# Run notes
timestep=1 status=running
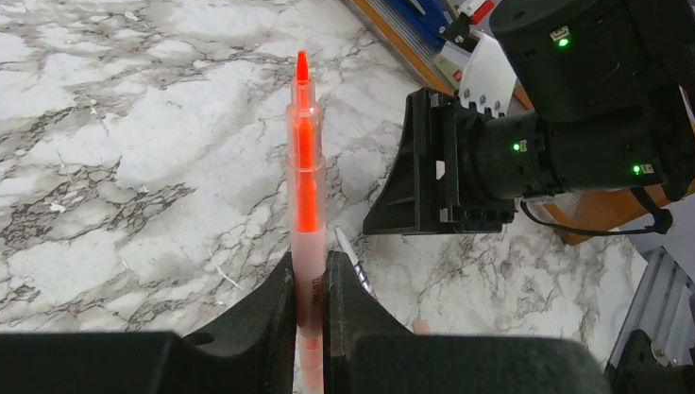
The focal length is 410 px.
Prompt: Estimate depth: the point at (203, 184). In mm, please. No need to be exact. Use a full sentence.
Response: Relative to the camera, the point at (203, 184) sits at a depth of 323 mm.

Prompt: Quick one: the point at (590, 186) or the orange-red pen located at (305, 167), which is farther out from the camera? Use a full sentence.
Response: Looking at the orange-red pen located at (305, 167) and the point at (590, 186), the one further back is the point at (590, 186).

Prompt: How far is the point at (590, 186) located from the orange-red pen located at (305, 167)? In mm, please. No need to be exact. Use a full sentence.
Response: The point at (590, 186) and the orange-red pen located at (305, 167) are 207 mm apart.

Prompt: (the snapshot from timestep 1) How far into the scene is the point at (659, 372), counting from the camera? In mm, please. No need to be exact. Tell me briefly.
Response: The point at (659, 372) sits 433 mm from the camera.

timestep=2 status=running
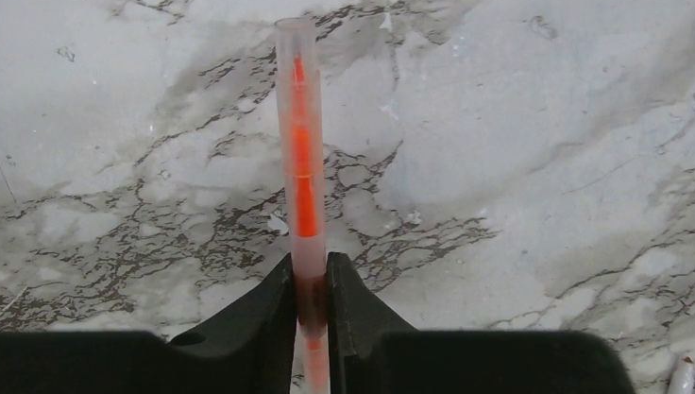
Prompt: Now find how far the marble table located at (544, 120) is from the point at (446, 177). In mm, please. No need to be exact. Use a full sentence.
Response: Going straight from the point at (446, 177) to the marble table located at (544, 120) covers 46 mm.

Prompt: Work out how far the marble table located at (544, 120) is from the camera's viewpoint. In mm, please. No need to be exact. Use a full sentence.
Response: The marble table located at (544, 120) has a depth from the camera of 169 mm.

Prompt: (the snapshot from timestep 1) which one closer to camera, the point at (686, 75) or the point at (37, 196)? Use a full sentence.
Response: Comparing the point at (686, 75) with the point at (37, 196), the nearer to the camera is the point at (686, 75).

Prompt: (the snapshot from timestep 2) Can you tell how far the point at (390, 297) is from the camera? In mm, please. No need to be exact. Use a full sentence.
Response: The camera sees the point at (390, 297) at a depth of 175 mm.

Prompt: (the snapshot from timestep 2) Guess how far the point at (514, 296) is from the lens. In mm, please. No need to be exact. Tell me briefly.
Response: The scene depth at the point at (514, 296) is 184 mm.

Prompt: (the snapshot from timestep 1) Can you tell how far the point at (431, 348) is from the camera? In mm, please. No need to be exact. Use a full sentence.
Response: The camera sees the point at (431, 348) at a depth of 33 mm.

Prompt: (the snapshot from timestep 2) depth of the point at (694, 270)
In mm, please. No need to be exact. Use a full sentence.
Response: The image puts the point at (694, 270) at a depth of 196 mm.

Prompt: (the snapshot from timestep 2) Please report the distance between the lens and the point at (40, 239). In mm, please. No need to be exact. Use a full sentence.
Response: As far as I can tell, the point at (40, 239) is 148 mm from the camera.

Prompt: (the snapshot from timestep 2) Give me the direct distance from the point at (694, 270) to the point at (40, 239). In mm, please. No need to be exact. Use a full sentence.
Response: The distance from the point at (694, 270) to the point at (40, 239) is 284 mm.

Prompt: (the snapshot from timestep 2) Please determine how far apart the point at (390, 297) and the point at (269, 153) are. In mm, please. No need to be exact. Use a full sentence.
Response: The point at (390, 297) and the point at (269, 153) sit about 79 mm from each other.

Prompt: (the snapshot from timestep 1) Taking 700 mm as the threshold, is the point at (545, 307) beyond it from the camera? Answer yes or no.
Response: no

